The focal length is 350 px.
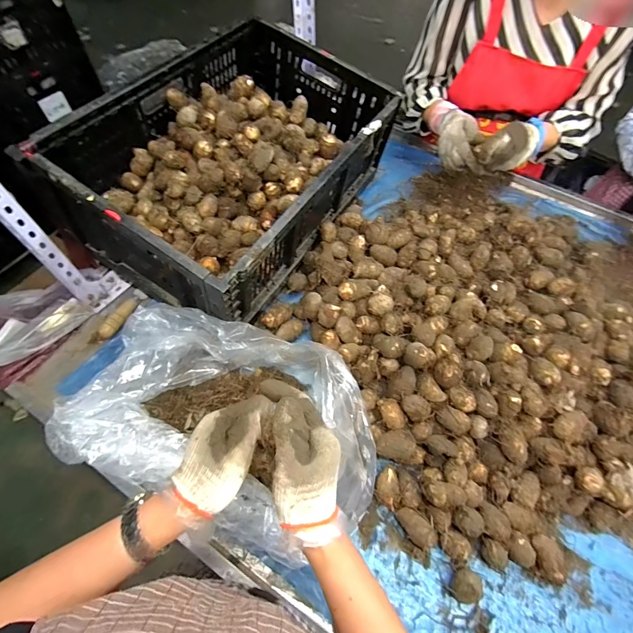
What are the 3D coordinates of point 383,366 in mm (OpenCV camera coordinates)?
(112, 84, 591)

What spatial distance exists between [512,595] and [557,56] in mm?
976

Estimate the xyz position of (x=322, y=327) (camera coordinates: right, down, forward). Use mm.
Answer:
(11, 21, 662)

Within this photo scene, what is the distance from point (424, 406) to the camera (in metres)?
0.558

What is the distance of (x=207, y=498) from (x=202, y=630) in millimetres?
89

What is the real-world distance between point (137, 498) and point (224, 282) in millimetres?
266

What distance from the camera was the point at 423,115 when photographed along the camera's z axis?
0.838 meters

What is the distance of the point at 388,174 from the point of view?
3.049 ft

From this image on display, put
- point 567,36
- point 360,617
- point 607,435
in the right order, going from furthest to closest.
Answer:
1. point 567,36
2. point 607,435
3. point 360,617

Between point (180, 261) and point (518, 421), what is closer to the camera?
point (180, 261)

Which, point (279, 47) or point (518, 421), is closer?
point (518, 421)

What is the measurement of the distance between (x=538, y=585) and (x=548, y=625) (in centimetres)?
4.3

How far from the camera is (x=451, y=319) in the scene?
0.630 m

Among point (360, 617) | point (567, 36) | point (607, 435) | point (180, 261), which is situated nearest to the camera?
point (360, 617)

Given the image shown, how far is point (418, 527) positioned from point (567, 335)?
16.97 inches

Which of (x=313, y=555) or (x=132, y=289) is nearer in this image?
(x=313, y=555)

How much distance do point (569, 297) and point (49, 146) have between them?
95.6 centimetres

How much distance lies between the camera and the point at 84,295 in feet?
2.268

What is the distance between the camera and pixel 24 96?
48.45 inches

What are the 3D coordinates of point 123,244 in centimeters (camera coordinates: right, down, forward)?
(-34.2, -12.8, 62.5)

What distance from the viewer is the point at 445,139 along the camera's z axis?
75.3 centimetres

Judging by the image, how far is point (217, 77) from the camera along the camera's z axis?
2.561 feet

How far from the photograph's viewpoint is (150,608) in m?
0.266
